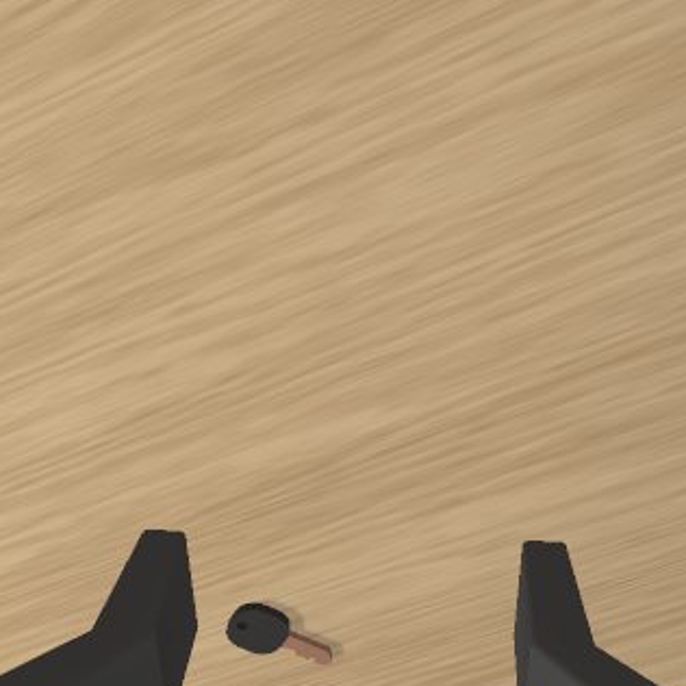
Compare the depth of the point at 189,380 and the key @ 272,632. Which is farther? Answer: the key @ 272,632
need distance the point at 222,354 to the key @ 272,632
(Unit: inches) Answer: approx. 4.6 inches
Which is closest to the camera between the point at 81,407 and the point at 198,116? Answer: the point at 198,116
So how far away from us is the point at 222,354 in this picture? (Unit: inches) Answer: approx. 12.9 inches
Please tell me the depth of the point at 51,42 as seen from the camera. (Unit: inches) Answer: approx. 11.1 inches
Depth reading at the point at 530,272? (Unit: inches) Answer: approx. 12.1 inches
